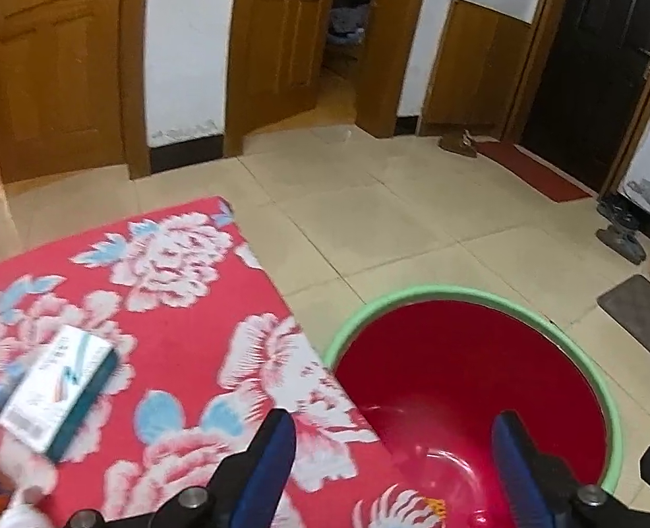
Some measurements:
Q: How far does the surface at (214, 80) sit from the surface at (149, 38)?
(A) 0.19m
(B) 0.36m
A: (B)
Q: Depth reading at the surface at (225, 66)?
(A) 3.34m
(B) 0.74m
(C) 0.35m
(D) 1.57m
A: (D)
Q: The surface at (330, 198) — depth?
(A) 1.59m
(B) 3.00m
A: (A)
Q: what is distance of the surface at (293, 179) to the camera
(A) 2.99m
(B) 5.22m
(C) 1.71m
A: (C)
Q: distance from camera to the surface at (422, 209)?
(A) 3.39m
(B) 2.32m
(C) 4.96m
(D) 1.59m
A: (D)
